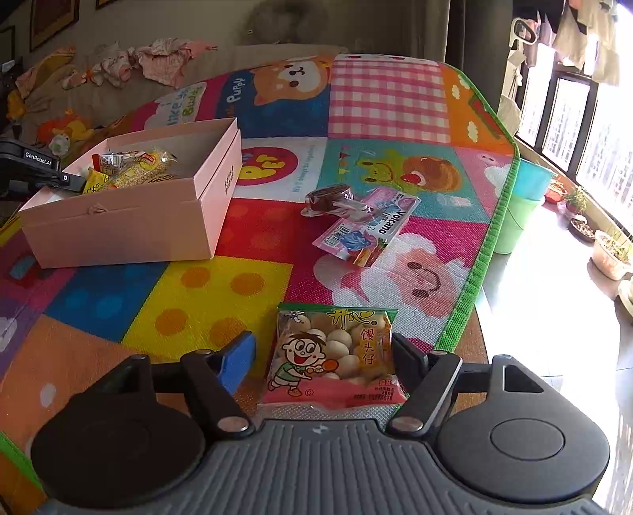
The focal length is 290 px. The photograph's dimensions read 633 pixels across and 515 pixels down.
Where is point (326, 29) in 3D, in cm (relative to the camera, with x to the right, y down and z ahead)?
(2.5, -98.5, 93.0)

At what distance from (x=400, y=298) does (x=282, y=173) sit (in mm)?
233

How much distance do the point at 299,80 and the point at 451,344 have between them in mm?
471

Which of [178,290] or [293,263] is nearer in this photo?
[178,290]

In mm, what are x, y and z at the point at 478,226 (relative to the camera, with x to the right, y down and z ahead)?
(167, -44, 279)

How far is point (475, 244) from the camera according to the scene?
0.832ft

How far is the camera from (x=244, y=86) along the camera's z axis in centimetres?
44.4

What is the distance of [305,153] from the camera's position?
1.310 ft

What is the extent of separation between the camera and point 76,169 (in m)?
0.240

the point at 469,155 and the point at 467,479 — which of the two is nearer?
the point at 467,479

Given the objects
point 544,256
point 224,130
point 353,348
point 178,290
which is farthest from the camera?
point 544,256

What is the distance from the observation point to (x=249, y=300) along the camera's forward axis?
191 millimetres

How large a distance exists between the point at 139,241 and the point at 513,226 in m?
1.281

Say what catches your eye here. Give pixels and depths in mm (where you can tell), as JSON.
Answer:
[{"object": "pink Volcano packet", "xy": [368, 228], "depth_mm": 220}, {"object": "pink cardboard box", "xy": [119, 226], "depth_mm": 184}, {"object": "clear-wrapped brown snack", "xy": [328, 200]}]

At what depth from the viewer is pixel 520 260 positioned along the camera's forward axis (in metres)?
1.125

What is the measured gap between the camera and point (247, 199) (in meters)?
0.297

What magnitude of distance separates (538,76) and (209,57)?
328.3 cm

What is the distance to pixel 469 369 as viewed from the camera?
0.083 metres
